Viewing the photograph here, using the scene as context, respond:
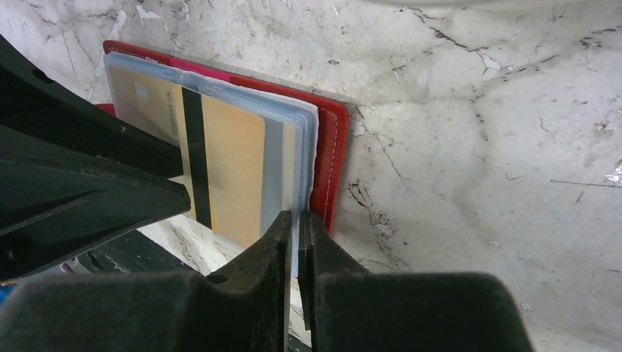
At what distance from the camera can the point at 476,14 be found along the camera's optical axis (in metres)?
0.093

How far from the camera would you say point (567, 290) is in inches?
4.28

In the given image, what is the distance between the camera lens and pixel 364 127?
0.125 metres

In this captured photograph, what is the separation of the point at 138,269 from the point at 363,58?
0.297m

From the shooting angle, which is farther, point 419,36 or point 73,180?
point 73,180

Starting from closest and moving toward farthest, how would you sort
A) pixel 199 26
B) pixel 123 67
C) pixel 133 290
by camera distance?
pixel 133 290 → pixel 199 26 → pixel 123 67

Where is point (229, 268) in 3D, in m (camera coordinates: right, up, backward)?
(-0.022, -0.023, -0.081)

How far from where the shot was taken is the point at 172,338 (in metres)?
0.030

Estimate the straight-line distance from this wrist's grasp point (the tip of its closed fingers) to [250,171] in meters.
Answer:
0.031

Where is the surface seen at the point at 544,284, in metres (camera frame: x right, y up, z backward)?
(0.083, -0.038, -0.112)

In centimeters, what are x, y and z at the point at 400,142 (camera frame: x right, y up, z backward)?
(3.3, 1.3, -12.0)

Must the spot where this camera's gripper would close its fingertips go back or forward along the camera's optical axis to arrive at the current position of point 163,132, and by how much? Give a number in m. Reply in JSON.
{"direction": "forward", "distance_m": 0.028}

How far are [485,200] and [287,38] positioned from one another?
0.097 meters

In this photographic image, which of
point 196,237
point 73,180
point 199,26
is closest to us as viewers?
point 73,180

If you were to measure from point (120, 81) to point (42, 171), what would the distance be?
7.9 cm

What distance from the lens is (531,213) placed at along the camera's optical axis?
0.105 metres

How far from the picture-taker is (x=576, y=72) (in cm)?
8.6

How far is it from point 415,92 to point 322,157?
0.147 ft

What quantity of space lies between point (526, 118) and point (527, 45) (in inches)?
0.83

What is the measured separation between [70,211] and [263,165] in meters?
0.084

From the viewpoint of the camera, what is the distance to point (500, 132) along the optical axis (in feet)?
0.332

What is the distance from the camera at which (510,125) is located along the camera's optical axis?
0.325ft

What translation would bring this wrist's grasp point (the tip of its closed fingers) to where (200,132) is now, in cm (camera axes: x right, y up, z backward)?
(-5.0, 4.1, -1.0)

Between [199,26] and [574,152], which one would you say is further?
[199,26]

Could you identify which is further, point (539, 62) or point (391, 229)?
point (391, 229)

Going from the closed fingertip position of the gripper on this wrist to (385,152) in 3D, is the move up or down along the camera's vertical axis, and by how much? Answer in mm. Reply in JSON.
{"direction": "up", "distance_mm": 29}

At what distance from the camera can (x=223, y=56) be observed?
14.8 cm
